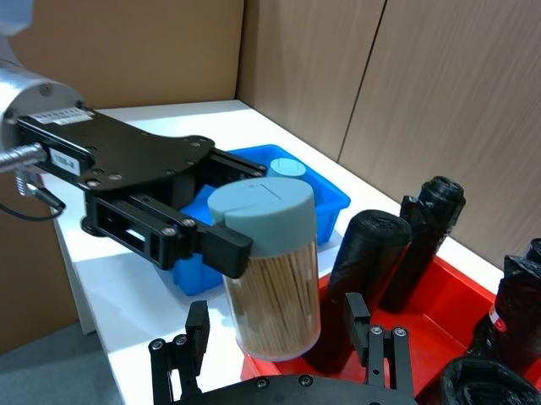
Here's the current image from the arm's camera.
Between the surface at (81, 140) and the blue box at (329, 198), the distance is 340 mm.
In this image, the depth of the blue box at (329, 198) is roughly 457 mm.
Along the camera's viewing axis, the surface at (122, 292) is 344 mm out.
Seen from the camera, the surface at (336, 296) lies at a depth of 259 mm.
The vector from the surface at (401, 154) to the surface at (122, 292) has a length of 473 mm.
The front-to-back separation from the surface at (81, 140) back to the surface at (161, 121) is 547 mm.
